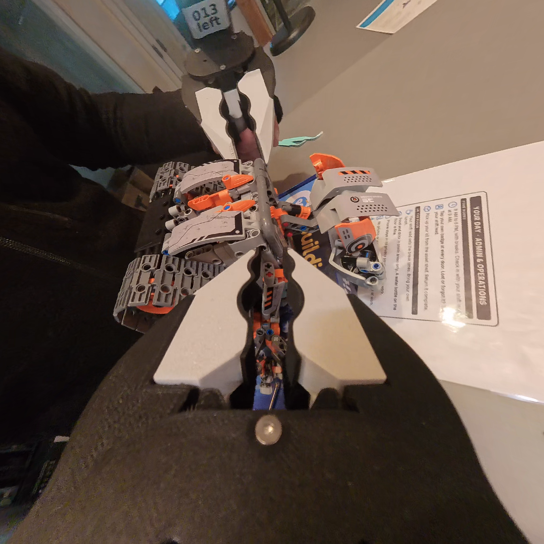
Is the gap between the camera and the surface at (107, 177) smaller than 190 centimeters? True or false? False.
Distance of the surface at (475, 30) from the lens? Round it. The surface at (475, 30) sits about 30 centimeters away.
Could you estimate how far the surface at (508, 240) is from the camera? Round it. Maybe 19 centimeters.
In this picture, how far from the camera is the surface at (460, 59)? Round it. I'd say 29 centimeters.
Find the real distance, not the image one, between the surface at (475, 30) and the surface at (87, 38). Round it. Close to 338 centimeters.
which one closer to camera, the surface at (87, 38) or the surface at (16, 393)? That would be the surface at (16, 393).
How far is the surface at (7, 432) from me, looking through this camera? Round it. 24 centimeters, roughly.
